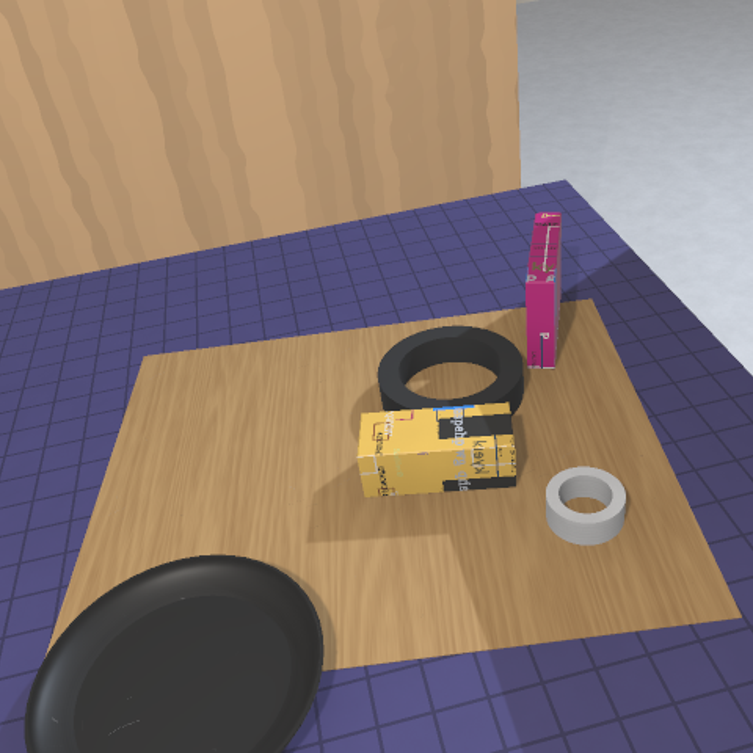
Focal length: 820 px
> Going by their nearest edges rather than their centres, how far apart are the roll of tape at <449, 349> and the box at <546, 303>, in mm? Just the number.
9
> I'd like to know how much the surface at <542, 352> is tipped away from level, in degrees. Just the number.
90
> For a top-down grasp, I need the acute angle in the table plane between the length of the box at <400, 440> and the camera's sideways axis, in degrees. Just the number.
3
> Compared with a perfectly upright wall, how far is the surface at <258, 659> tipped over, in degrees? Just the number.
90
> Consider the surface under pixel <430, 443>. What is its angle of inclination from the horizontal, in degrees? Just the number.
2
